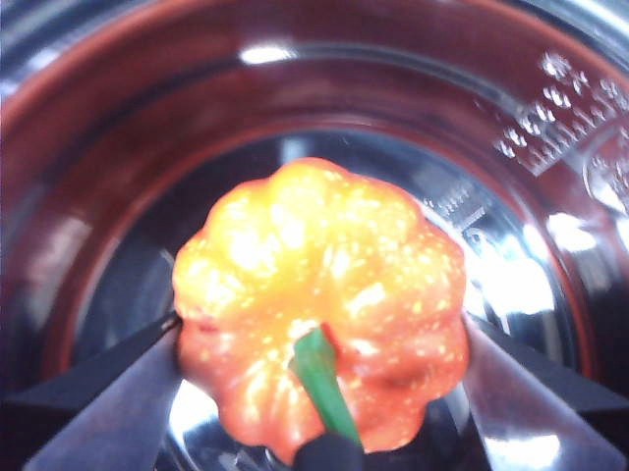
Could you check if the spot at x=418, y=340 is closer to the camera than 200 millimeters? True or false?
True.
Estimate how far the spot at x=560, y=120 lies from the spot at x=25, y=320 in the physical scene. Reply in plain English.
Straight-line distance, the spot at x=25, y=320 to the spot at x=560, y=120: 177 millimeters.
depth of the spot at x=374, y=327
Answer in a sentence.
From the lens, the spot at x=374, y=327 is about 105 millimeters away.
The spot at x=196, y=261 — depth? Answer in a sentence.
The depth of the spot at x=196, y=261 is 110 millimeters.
